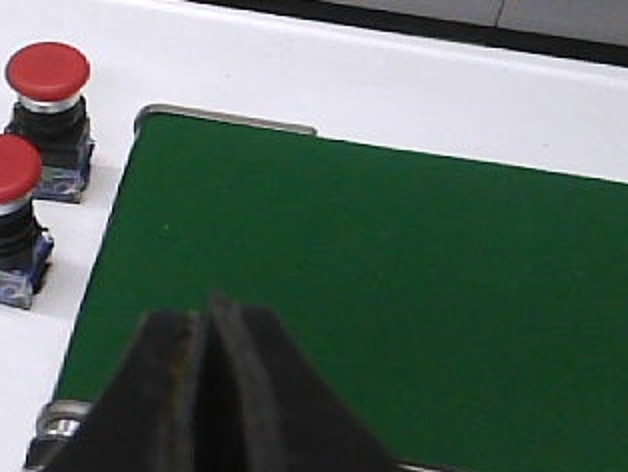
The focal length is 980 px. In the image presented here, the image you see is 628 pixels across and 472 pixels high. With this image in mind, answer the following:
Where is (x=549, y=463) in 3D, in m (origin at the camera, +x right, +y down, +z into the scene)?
(0.076, 0.074, 0.345)

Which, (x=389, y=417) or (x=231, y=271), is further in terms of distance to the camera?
(x=231, y=271)

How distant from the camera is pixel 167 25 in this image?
0.586 m

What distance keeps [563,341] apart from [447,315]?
0.042 m

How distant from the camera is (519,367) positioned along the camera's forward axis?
36.9cm

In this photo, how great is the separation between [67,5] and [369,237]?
0.290 m

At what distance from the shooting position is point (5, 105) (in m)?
0.521

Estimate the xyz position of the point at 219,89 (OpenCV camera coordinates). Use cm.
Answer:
(-5.4, -8.3, 55.3)

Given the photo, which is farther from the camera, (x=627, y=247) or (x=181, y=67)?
(x=181, y=67)

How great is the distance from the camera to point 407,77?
0.583 metres

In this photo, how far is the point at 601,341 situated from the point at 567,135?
0.692ft

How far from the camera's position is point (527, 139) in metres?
0.560

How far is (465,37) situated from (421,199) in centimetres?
22.9

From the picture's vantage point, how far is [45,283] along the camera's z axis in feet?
1.462

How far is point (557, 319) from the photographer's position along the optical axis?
386 millimetres

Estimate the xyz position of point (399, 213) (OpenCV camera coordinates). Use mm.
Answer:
(35, -10, 411)

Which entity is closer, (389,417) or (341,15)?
(389,417)

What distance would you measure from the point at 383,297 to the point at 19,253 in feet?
0.510

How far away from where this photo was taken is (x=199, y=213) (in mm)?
395

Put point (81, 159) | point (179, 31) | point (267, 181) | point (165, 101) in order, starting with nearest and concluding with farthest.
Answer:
point (267, 181) → point (81, 159) → point (165, 101) → point (179, 31)

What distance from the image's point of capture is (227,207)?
0.400 m

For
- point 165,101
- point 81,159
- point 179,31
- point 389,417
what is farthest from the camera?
point 179,31

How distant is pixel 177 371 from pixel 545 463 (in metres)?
0.272
